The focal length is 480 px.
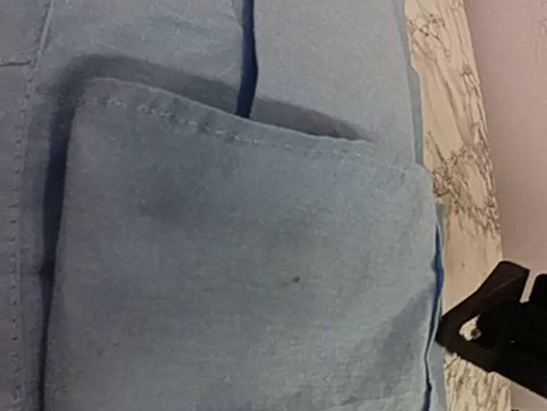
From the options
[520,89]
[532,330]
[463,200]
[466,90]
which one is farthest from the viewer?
[520,89]

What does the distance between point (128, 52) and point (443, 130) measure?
13.67 inches

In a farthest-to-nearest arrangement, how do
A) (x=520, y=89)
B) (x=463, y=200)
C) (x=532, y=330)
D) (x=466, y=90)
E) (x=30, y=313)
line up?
(x=520, y=89), (x=466, y=90), (x=463, y=200), (x=532, y=330), (x=30, y=313)

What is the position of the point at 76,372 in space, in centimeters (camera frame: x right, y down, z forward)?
(-4.2, 3.5, 9.1)

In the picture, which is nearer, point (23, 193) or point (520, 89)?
point (23, 193)

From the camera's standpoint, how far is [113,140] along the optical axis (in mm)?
102

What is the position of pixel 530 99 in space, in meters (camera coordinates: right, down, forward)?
(0.376, -0.160, 0.616)

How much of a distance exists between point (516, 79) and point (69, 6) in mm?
680

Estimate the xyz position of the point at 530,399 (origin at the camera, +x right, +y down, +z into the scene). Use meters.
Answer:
(0.400, 0.308, 0.628)

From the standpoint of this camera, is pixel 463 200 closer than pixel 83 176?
No

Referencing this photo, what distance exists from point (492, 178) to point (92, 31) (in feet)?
1.998

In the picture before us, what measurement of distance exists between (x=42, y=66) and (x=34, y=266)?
45 millimetres

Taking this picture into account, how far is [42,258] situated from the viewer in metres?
0.092

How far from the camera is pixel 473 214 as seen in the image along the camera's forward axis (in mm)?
467

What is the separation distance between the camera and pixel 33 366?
8.6 centimetres

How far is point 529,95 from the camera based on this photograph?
24.30 inches

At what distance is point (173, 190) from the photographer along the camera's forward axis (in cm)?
11.2

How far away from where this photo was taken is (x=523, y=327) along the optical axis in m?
0.249

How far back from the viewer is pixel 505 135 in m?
0.639

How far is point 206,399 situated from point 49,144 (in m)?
0.072

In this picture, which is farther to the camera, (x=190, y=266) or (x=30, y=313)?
(x=190, y=266)

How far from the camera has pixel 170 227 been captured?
112 millimetres
